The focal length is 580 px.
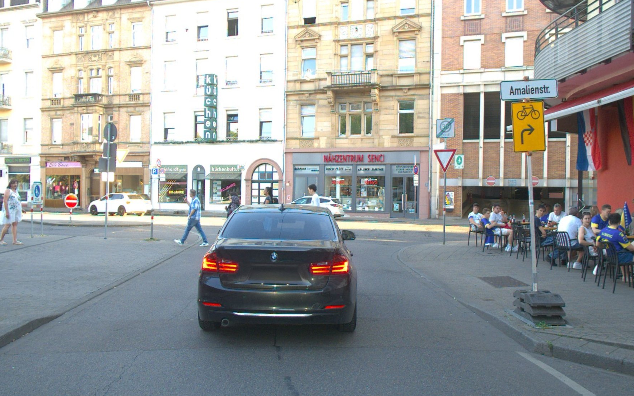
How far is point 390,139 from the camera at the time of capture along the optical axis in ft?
130

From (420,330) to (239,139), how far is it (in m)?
38.2

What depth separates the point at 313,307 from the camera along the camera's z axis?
5743 mm

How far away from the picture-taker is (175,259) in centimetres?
1457

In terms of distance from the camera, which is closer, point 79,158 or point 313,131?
point 313,131

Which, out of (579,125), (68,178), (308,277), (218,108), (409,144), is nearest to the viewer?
(308,277)

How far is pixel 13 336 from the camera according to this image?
639cm

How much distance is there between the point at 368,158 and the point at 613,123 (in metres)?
27.0

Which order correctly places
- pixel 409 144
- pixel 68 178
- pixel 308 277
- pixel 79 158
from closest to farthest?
pixel 308 277 → pixel 409 144 → pixel 79 158 → pixel 68 178

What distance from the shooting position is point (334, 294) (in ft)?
19.4

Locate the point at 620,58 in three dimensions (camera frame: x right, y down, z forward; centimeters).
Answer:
(567, -248, 1075)

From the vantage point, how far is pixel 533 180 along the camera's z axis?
120 ft

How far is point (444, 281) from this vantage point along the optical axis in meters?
11.1

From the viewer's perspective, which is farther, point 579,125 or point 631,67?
point 579,125

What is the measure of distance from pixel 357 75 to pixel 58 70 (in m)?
27.2

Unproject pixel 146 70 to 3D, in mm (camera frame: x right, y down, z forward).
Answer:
(-13814, -9880, 47084)

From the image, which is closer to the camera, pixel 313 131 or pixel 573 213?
pixel 573 213

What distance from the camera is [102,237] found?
67.7 feet

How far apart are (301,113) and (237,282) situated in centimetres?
3718

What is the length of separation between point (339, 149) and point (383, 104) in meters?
4.26

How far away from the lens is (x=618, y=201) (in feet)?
43.1

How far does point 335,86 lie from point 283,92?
14.9 feet

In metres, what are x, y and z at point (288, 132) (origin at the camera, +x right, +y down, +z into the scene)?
(-2.11, -4.54, 42.51)
